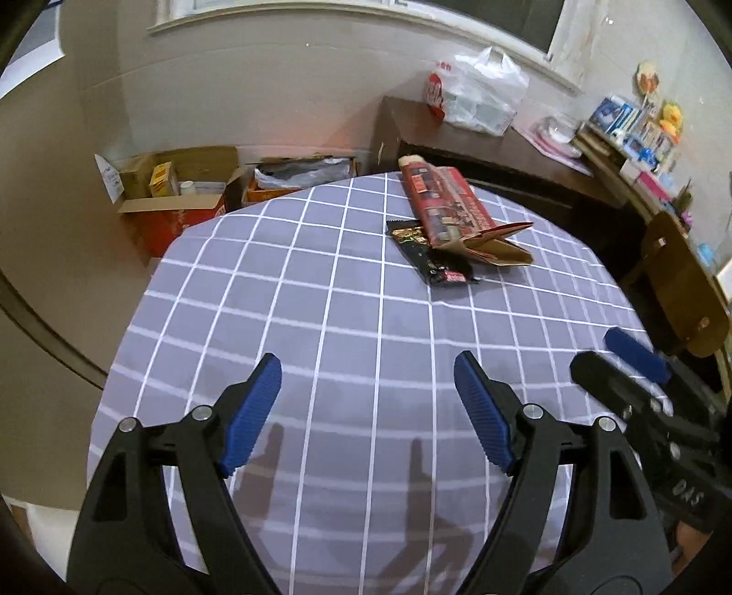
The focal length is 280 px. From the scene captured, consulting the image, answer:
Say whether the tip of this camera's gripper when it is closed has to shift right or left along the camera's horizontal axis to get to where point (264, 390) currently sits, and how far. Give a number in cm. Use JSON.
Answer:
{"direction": "left", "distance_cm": 3.8}

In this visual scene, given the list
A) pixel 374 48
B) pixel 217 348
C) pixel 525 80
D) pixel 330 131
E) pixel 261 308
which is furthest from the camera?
pixel 330 131

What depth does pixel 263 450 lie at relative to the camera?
5.17 inches

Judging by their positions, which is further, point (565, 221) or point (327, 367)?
point (565, 221)

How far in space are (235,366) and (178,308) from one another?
0.218 feet

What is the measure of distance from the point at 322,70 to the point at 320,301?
876 mm

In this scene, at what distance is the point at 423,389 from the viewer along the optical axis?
0.172 meters

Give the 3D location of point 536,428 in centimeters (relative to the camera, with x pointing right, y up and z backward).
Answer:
(4.8, -4.1, -6.2)

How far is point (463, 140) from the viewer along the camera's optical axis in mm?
630

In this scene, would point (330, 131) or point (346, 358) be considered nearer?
point (346, 358)

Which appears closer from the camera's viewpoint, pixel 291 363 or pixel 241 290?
pixel 291 363

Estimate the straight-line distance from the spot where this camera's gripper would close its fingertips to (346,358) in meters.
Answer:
0.050

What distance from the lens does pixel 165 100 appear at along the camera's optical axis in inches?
26.36

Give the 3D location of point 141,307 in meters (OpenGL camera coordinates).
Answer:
(-0.174, -0.019, -0.165)

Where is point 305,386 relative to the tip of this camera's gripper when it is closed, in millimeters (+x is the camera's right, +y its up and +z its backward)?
(-38, -28, -30)

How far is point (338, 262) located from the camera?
0.225 m

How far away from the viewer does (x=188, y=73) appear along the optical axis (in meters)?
0.615

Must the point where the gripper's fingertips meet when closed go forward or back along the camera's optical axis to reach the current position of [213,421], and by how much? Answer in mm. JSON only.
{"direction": "back", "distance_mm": 64}

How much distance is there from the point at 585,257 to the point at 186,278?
1.501 ft

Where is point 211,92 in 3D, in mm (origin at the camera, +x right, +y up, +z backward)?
(-546, 662, -700)

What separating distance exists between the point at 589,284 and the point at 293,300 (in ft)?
1.096

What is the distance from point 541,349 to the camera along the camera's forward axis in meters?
0.203

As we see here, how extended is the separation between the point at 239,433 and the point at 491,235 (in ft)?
0.726

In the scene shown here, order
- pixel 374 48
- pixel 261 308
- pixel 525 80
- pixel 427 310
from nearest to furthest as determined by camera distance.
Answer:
pixel 261 308 → pixel 427 310 → pixel 525 80 → pixel 374 48

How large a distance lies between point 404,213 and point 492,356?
163 millimetres

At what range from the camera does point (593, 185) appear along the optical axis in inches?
29.10

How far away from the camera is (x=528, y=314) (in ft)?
0.736
